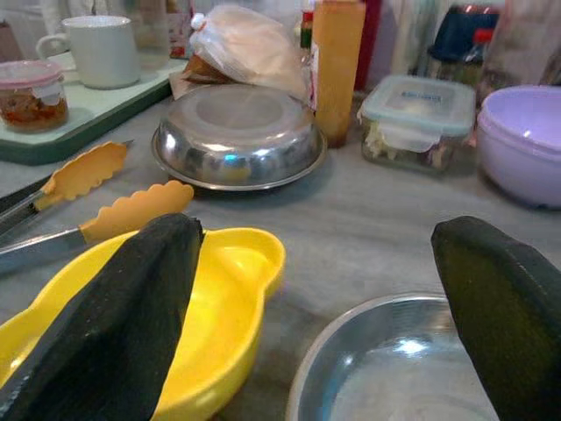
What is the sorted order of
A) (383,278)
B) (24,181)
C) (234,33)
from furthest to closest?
(234,33)
(24,181)
(383,278)

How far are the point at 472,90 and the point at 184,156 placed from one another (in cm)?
32.9

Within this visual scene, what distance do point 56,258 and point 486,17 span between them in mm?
542

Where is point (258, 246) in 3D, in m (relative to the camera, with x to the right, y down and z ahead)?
(-0.013, 0.023, 0.203)

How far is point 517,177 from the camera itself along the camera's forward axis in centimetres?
30.9

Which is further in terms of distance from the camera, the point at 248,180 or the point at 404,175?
the point at 404,175

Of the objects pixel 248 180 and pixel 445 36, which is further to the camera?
pixel 445 36

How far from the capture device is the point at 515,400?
68 millimetres

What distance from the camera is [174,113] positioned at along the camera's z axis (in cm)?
34.3

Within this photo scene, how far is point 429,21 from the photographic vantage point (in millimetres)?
508

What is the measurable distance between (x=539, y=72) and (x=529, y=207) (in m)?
0.164

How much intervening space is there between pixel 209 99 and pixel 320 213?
0.164 metres

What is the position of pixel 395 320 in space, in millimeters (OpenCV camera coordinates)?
(62, 62, 193)

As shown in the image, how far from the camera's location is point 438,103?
1.234ft

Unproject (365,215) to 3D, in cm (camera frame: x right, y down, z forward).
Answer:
(7.2, 0.8, 30.7)

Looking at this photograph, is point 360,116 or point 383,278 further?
point 360,116

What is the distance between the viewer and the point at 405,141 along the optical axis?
34.4 cm

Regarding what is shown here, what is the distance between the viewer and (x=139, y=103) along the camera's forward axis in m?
0.480

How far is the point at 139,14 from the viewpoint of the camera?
0.571 meters

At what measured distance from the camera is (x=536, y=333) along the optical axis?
6.1 cm

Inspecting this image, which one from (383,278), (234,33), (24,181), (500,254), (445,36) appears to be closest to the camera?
(500,254)

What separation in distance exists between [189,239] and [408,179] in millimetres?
308

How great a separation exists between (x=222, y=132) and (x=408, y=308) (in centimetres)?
20.9
